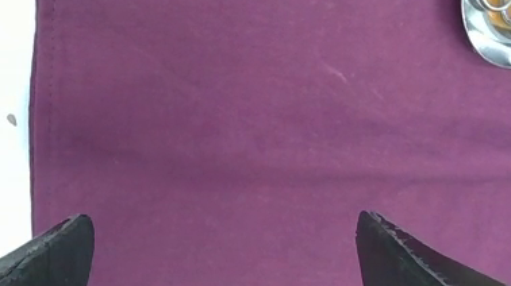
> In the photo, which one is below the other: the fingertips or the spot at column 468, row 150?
The fingertips appear below the spot at column 468, row 150 in the photo.
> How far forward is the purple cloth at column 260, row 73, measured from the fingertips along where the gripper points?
That'd be 8.3cm.
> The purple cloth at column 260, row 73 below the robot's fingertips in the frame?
No.
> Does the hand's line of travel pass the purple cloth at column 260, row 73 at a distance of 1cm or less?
no
